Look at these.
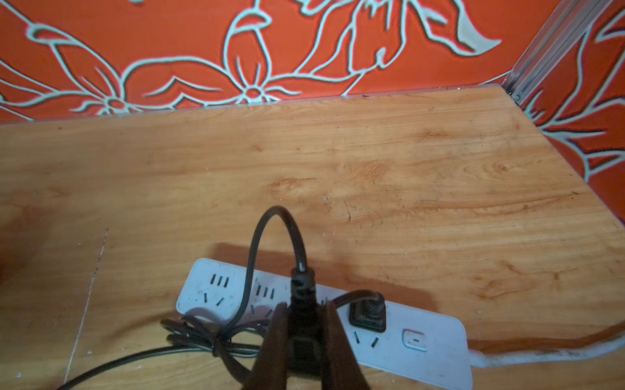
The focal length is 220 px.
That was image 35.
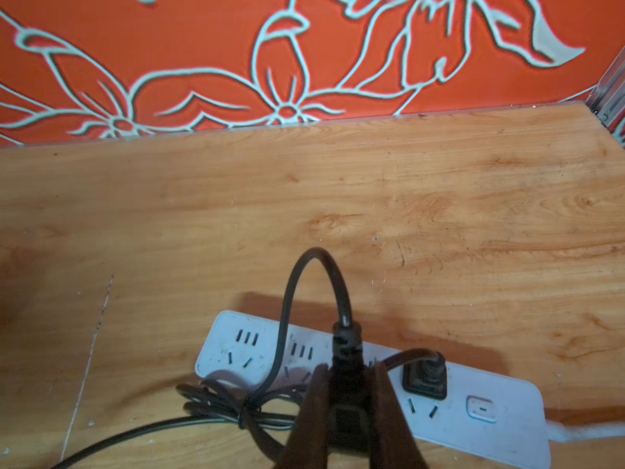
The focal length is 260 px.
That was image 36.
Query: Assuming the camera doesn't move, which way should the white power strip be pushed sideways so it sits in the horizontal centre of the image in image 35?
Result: left
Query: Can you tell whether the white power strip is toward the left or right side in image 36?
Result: right
